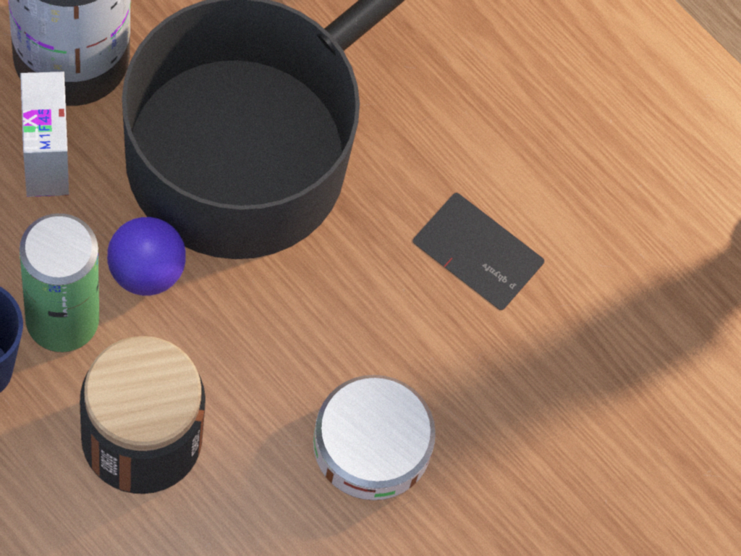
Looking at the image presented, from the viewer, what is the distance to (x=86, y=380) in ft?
6.020

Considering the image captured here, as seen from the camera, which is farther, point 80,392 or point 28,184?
point 28,184

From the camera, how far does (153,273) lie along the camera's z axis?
1928mm

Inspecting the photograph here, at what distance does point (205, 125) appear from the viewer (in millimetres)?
2024

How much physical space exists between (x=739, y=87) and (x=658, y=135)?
7.8cm

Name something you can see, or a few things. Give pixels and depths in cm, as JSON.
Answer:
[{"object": "can", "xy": [373, 437], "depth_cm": 190.6}, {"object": "box", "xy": [44, 134], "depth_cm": 192.9}]

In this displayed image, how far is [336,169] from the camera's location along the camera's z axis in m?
1.925

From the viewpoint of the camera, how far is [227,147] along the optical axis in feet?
6.622

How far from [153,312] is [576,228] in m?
0.323

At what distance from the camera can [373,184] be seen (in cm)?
202.1

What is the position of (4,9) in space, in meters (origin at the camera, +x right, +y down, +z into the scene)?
(-0.277, -0.203, 2.051)

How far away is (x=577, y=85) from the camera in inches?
81.44

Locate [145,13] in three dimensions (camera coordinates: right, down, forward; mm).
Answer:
(-172, -201, 2060)

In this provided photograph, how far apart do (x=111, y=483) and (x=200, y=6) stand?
1.151ft

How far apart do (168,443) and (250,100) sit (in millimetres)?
322

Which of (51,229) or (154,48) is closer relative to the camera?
(51,229)

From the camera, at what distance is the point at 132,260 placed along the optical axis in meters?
1.925
